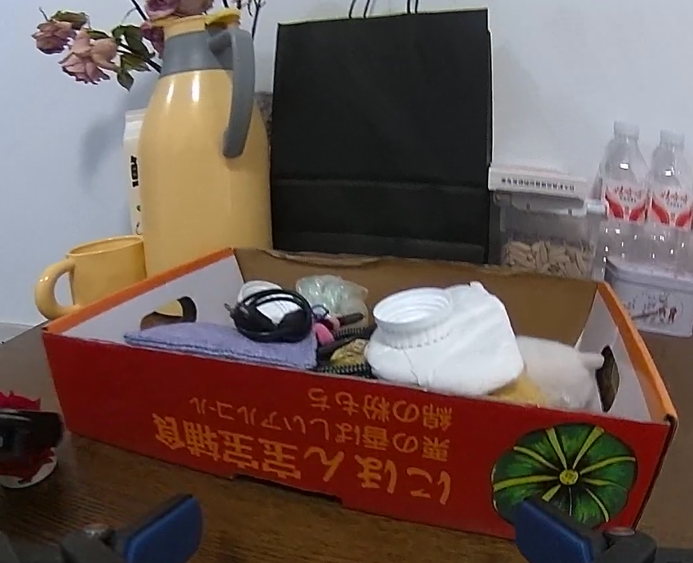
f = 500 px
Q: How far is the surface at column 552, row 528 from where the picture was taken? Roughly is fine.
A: Estimated at 10cm.
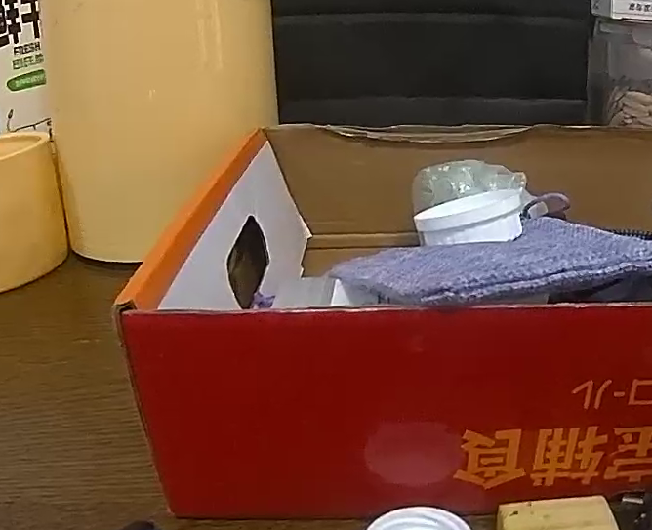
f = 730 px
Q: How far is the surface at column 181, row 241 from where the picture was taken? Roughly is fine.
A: Estimated at 23cm.
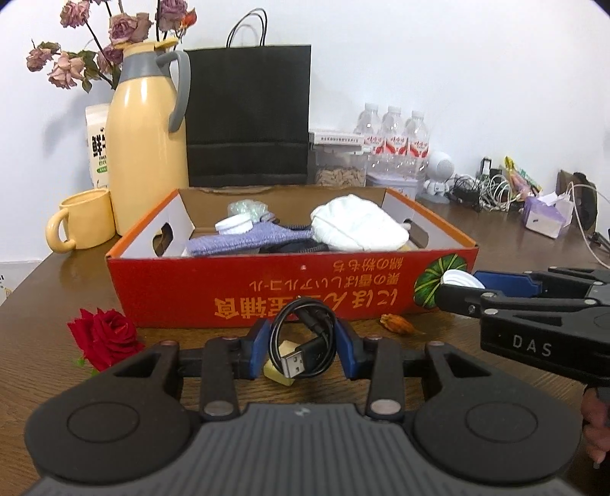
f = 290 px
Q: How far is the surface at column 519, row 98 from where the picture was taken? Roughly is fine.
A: Estimated at 63cm.
